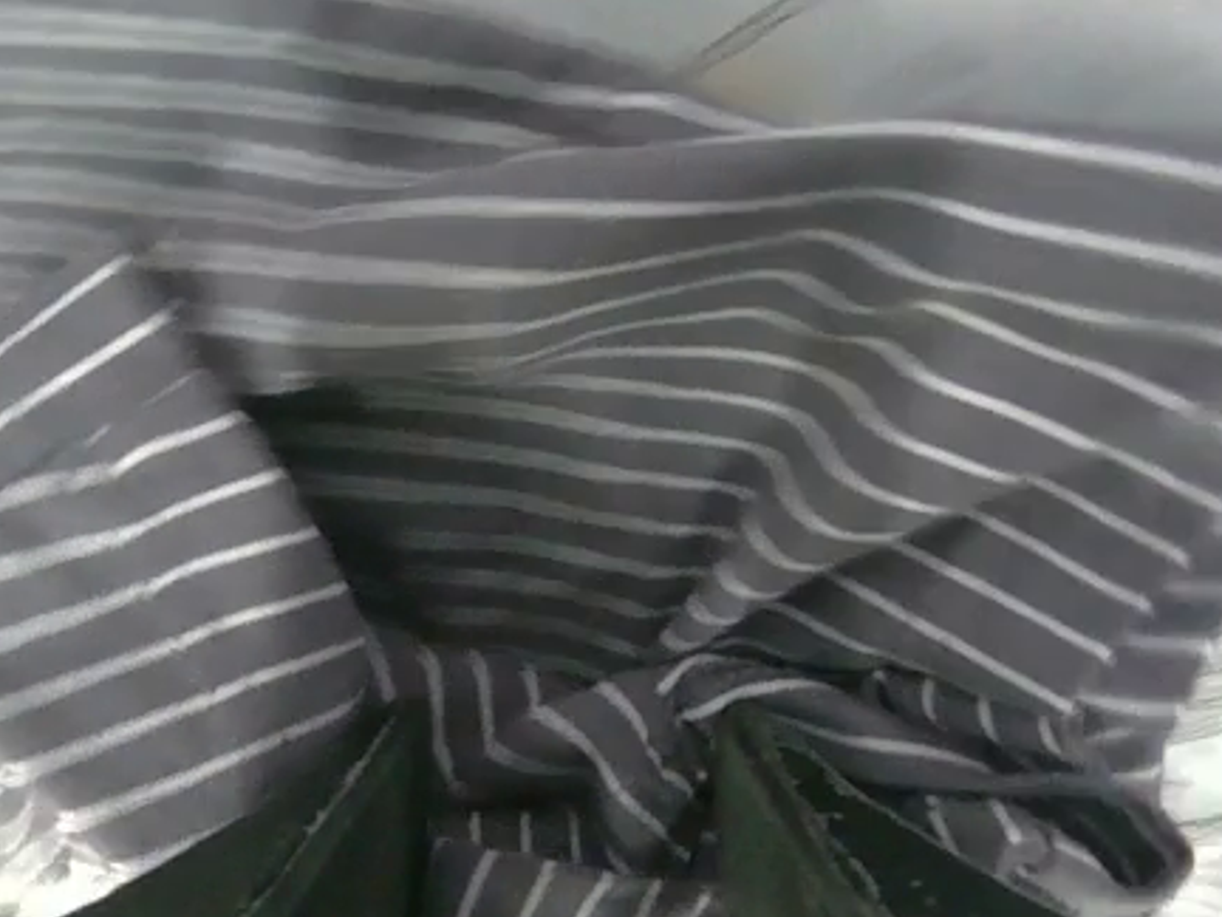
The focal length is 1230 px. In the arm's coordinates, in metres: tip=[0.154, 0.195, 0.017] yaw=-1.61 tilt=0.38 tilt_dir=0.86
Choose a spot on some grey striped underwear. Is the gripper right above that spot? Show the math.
Grey striped underwear: at (224, 358)
Where the gripper would land: (568, 722)
Gap right in the image ≈ -0.039 m
Gap up in the image ≈ 0.044 m
Image right, in the arm's axes = (cos(yaw), sin(yaw)) = (cos(-1.61), sin(-1.61)) = (-0.039, -0.999)
Image up, in the arm's axes = (-sin(yaw), cos(yaw)) = (0.999, -0.039)
Move = gap right * image right + gap up * image up = -0.039 * (-0.039, -0.999) + 0.044 * (0.999, -0.039) = (0.045, 0.037) m
New position = tip + move = (0.154, 0.195) + (0.045, 0.037) = (0.199, 0.232) m
Distance to move = sqrt(0.045^2 + 0.037^2) = 0.058 m
Lined up (within 0.02 m)? 0.058 >= 0.02, so no
